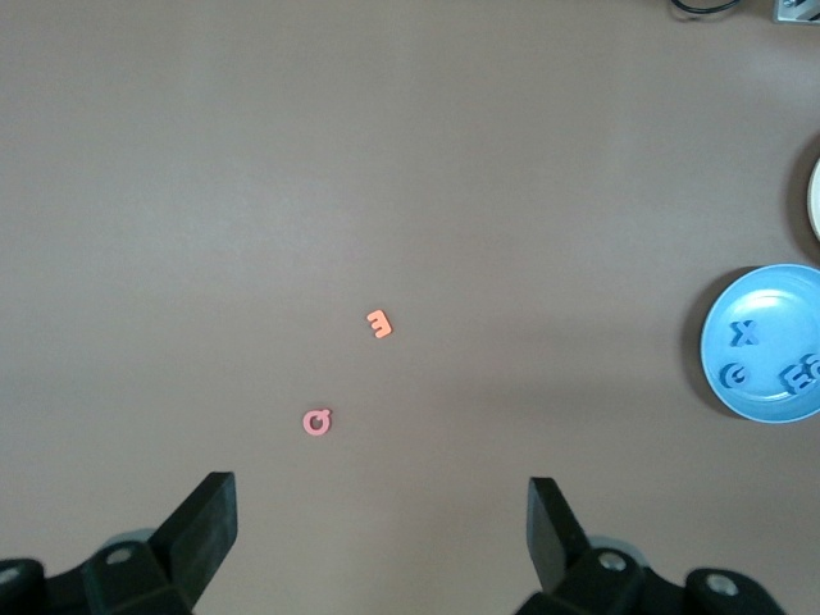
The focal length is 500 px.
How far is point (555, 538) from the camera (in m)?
0.12
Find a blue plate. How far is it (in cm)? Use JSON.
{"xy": [761, 327], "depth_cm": 62.2}
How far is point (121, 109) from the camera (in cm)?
60.4
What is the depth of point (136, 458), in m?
0.64
